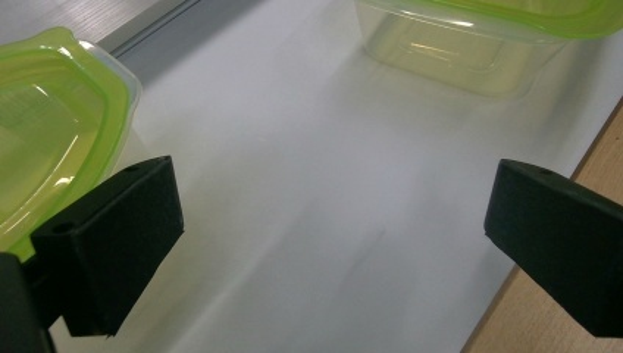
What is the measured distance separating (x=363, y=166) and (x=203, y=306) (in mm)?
90

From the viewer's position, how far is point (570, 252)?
0.065 meters

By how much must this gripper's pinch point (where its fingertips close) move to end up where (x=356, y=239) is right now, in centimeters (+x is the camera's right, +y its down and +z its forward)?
(0.9, 2.4, 2.0)

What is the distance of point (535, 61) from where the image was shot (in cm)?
16.5

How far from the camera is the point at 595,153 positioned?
0.137 m

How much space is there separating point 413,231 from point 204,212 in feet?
0.302

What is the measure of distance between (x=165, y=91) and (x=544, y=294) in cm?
20.9

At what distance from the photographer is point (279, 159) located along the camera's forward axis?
0.510 feet

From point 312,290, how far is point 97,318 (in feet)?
0.250

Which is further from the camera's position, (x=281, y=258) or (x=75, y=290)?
(x=281, y=258)

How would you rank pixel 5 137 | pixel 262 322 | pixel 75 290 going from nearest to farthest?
pixel 75 290 → pixel 262 322 → pixel 5 137

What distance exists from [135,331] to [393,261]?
104 mm

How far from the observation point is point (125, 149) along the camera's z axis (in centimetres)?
17.1

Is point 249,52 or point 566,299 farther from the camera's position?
point 249,52

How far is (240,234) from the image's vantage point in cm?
13.9

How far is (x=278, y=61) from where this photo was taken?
0.190 metres

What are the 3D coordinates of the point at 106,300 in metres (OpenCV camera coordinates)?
(-0.041, 0.025, 0.064)

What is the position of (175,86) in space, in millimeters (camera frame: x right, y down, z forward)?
(-82, -54, 191)

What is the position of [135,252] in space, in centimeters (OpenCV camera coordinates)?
(-4.1, 1.7, 7.3)

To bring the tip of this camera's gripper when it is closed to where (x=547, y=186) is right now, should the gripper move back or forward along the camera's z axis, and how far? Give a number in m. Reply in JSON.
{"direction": "back", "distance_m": 0.042}

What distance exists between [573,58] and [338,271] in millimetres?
163

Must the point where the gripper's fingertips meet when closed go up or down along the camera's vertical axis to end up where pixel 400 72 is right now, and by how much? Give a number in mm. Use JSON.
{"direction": "up", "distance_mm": 59}

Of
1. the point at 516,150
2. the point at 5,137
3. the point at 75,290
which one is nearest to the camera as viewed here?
the point at 75,290

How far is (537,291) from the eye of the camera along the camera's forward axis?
11.5cm

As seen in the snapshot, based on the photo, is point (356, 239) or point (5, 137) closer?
point (356, 239)

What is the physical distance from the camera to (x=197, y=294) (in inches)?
5.02

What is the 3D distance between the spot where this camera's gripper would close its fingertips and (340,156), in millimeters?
42
